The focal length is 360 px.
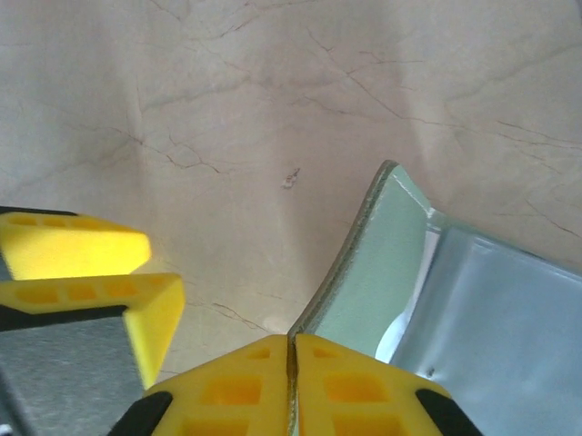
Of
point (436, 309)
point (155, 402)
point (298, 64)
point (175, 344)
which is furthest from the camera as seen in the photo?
point (175, 344)

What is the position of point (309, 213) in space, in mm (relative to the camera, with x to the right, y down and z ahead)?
(10, -3, 162)

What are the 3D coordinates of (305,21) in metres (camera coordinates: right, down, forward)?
(0.008, -0.090, 0.162)

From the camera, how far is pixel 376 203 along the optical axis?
0.131 meters

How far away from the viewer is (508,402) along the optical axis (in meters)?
0.126

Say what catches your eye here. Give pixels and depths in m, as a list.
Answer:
- shiny pale inner pocket [509, 317]: 0.125 m

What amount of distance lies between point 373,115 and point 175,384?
0.127 m

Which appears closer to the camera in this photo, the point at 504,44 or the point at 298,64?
the point at 504,44

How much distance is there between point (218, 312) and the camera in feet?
0.585

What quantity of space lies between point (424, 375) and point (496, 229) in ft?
0.204

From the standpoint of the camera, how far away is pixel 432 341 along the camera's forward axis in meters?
0.131

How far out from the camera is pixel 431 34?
0.143 m

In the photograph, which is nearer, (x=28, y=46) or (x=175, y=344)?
(x=175, y=344)

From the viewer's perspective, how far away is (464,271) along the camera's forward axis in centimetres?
12.8

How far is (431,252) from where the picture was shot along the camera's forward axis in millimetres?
132

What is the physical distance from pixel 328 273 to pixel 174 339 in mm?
95

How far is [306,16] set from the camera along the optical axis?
0.161 m

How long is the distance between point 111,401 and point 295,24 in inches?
6.61
